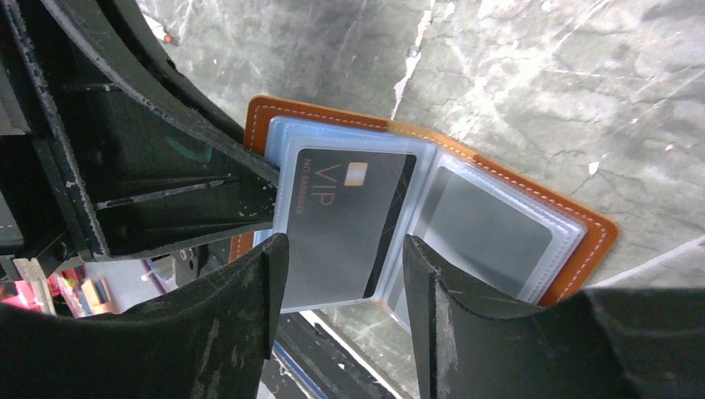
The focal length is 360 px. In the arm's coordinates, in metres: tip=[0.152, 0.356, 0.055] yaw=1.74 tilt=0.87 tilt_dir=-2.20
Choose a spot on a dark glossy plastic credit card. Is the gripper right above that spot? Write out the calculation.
Dark glossy plastic credit card: pixel (340, 199)
Where the gripper would land: (380, 226)
Gap right in the image ≈ -0.007 m
Gap up in the image ≈ 0.016 m
Image right, in the arm's axes = (cos(yaw), sin(yaw)) = (cos(1.74), sin(1.74)) = (-0.168, 0.986)
Image up, in the arm's axes = (-sin(yaw), cos(yaw)) = (-0.986, -0.168)
Move = gap right * image right + gap up * image up = -0.007 * (-0.168, 0.986) + 0.016 * (-0.986, -0.168) = (-0.015, -0.010) m
New position = tip + move = (0.152, 0.356) + (-0.015, -0.010) = (0.137, 0.346) m
Length of the move = sqrt((-0.015)^2 + (-0.010)^2) = 0.018 m
Lined up (within 0.02 m)? 0.018 < 0.02, so yes
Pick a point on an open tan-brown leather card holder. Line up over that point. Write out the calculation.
Open tan-brown leather card holder: pixel (587, 242)
Where the gripper would land: (380, 226)
Gap right in the image ≈ 0.080 m
Gap up in the image ≈ 0.009 m (measured parallel to the ground, though from here the point appears below the landing spot)
Image right, in the arm's axes = (cos(yaw), sin(yaw)) = (cos(1.74), sin(1.74)) = (-0.168, 0.986)
Image up, in the arm's axes = (-sin(yaw), cos(yaw)) = (-0.986, -0.168)
Move = gap right * image right + gap up * image up = 0.080 * (-0.168, 0.986) + 0.009 * (-0.986, -0.168) = (-0.022, 0.077) m
New position = tip + move = (0.152, 0.356) + (-0.022, 0.077) = (0.130, 0.433) m
Length of the move = sqrt((-0.022)^2 + 0.077^2) = 0.080 m
Lined up already (within 0.02 m)? 0.080 >= 0.02, so no
